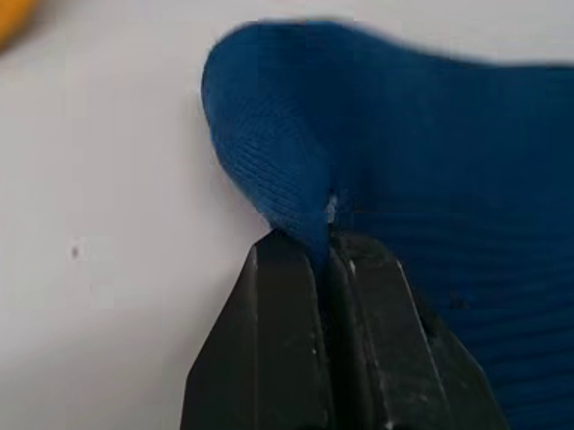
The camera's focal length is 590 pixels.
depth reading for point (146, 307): 96 mm
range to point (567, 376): 99 mm
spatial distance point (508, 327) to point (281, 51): 62 mm
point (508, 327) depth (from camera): 102 mm
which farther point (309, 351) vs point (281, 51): Point (281, 51)
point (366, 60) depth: 114 mm
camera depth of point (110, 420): 87 mm
